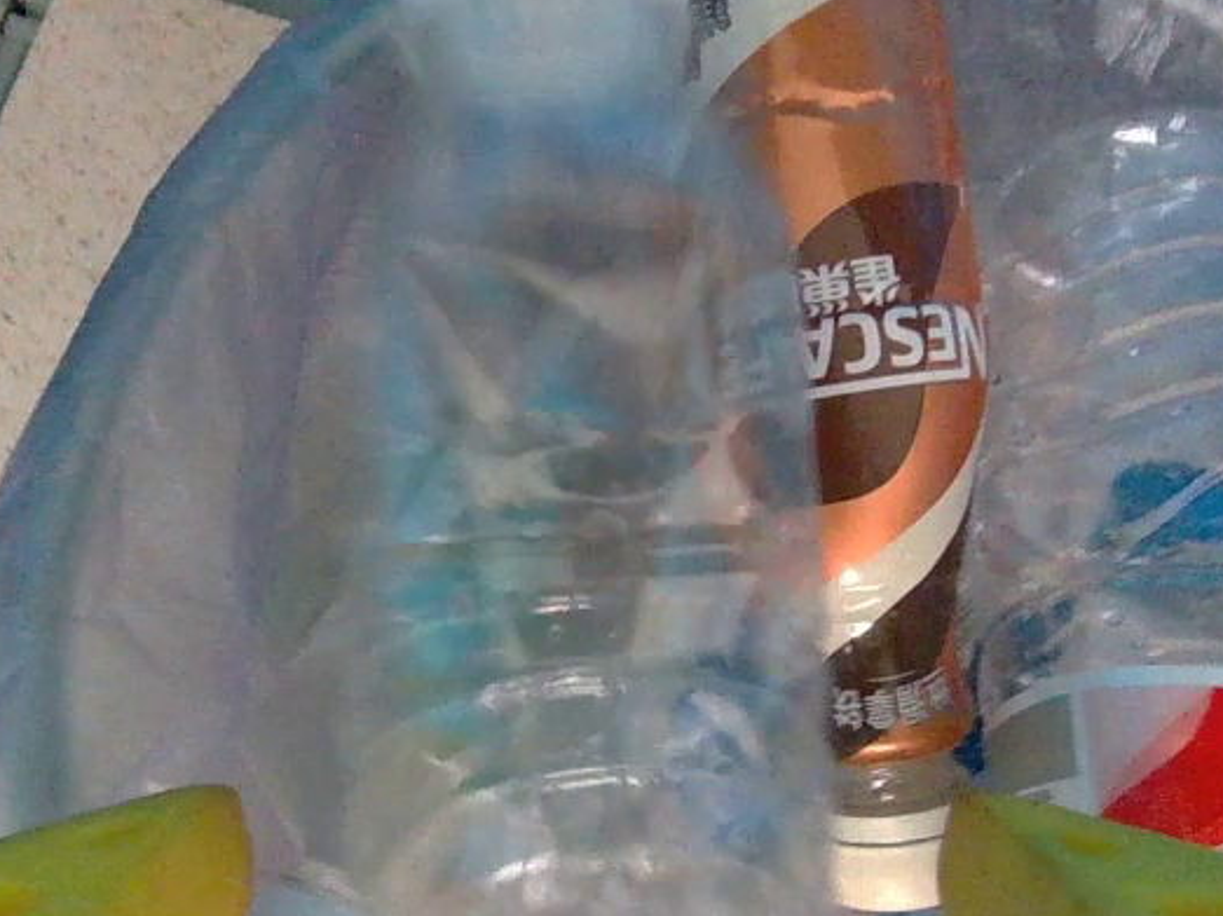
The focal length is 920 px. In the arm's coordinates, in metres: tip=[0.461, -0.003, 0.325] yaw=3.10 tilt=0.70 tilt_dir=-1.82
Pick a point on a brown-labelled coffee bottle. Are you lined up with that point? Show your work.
Brown-labelled coffee bottle: pixel (872, 411)
Spot straight below the gripper: (473, 732)
Offset right in the image: about 0.051 m
Offset up in the image: about 0.059 m
Image right, in the arm's axes = (cos(yaw), sin(yaw)) = (cos(3.10), sin(3.10)) = (-0.999, 0.042)
Image up, in the arm's axes = (-sin(yaw), cos(yaw)) = (-0.042, -0.999)
Move = offset right * image right + offset up * image up = 0.051 * (-0.999, 0.042) + 0.059 * (-0.042, -0.999) = (-0.053, -0.057) m
Goal = tip + move = (0.461, -0.003) + (-0.053, -0.057) = (0.408, -0.060) m
Length of the move = sqrt((-0.053)^2 + (-0.057)^2) = 0.078 m
Lined up (within 0.02 m)? 0.078 >= 0.02, so no
